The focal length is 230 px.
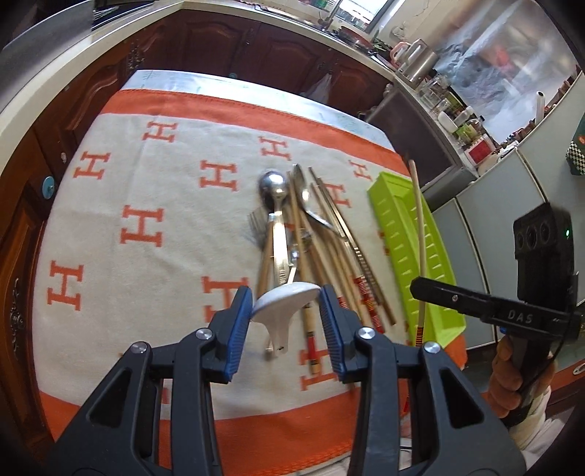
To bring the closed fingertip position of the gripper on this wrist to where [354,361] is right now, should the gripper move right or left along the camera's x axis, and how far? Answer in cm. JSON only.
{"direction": "right", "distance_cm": 2.5}

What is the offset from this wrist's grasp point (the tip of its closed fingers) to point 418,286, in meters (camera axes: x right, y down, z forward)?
(0.104, 0.010, 0.021)

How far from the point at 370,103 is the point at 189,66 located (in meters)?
0.954

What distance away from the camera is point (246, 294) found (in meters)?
0.113

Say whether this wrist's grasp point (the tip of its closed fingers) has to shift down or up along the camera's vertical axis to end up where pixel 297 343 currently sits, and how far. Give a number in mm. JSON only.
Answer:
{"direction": "down", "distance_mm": 81}

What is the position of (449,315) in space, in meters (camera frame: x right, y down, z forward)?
(0.288, 0.151, 0.298)

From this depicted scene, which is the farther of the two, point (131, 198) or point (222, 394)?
point (131, 198)

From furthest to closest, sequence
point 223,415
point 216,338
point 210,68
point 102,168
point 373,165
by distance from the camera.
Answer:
point 210,68, point 373,165, point 102,168, point 223,415, point 216,338

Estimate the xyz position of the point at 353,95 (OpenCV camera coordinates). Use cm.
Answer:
(35.6, -71.8, 100.6)

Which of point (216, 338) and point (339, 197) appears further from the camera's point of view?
point (339, 197)

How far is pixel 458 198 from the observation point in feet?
2.149

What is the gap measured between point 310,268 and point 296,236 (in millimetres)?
41

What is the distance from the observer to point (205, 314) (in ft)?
0.613

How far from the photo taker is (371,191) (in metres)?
0.369

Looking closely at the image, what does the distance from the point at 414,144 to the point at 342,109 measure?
1.523 ft

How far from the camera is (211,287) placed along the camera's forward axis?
20.1cm

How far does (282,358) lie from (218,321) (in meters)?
0.139

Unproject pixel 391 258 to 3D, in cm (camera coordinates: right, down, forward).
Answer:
(16.5, 4.5, 32.4)

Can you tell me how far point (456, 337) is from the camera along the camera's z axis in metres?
0.248

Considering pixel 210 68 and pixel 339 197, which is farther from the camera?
pixel 210 68

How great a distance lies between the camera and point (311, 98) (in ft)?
3.201

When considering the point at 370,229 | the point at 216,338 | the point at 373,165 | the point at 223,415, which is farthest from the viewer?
the point at 373,165

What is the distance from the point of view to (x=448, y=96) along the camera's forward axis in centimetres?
77.8

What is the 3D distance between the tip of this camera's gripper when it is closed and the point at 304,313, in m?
0.109

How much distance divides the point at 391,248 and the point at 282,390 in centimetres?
25.7

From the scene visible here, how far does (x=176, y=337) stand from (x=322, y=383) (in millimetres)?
154

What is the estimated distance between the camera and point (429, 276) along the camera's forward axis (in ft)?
1.142
